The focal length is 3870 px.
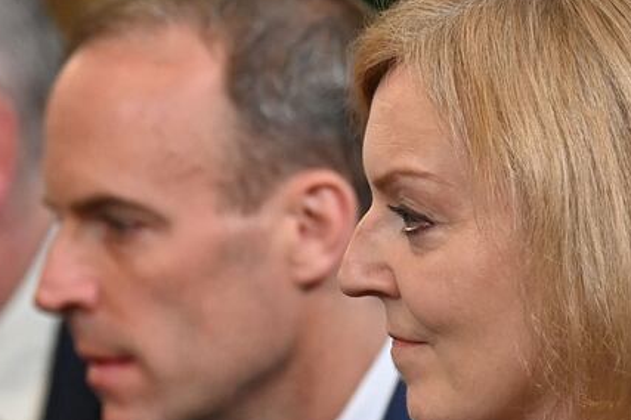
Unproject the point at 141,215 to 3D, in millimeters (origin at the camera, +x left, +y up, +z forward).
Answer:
(173, -5, 3845)

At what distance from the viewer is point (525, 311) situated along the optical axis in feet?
8.75

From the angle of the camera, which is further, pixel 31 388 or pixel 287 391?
pixel 31 388

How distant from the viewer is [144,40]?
3.97 meters

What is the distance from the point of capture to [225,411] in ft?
12.6

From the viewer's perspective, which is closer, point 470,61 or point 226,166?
point 470,61

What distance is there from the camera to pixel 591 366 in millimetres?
2607

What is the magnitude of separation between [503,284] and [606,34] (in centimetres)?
19

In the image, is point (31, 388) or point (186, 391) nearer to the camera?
point (186, 391)

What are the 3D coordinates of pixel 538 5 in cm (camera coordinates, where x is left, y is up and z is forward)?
(-16, 14, 270)

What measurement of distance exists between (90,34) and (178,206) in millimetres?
316

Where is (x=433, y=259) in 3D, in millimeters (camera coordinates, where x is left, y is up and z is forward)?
(-83, -35, 2733)

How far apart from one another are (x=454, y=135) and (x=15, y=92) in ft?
8.25

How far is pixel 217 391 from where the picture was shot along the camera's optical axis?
12.5 ft

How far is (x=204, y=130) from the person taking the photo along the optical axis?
385 centimetres

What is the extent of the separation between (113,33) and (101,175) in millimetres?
206

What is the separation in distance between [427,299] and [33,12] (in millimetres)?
2578

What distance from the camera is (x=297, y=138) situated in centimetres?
388

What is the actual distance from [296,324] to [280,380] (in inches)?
2.5

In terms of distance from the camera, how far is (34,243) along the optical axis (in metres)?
5.15

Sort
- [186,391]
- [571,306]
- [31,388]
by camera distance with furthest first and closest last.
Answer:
[31,388] → [186,391] → [571,306]

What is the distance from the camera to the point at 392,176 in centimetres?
277

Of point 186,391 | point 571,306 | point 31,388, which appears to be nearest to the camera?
point 571,306
